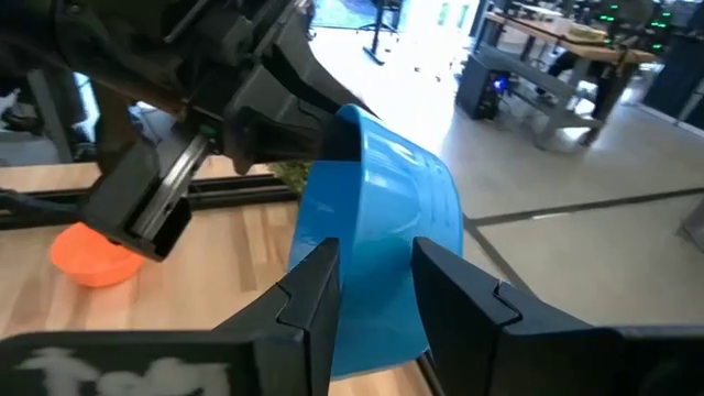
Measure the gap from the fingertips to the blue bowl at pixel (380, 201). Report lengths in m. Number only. 0.017
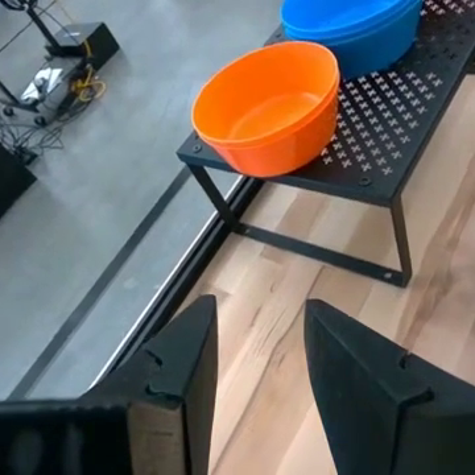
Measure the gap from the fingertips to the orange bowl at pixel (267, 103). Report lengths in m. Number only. 0.313
